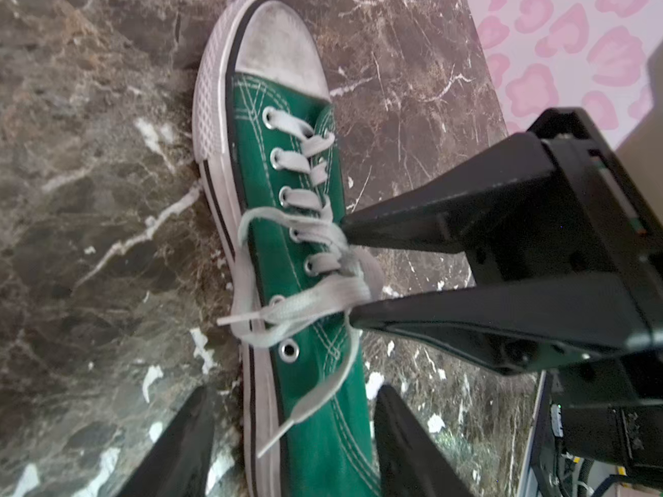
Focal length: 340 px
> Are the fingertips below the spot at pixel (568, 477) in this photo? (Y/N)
N
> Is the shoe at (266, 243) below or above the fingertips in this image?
above
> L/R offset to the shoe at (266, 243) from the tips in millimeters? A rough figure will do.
9 left
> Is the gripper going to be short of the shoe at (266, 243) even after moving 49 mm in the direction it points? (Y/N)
Y
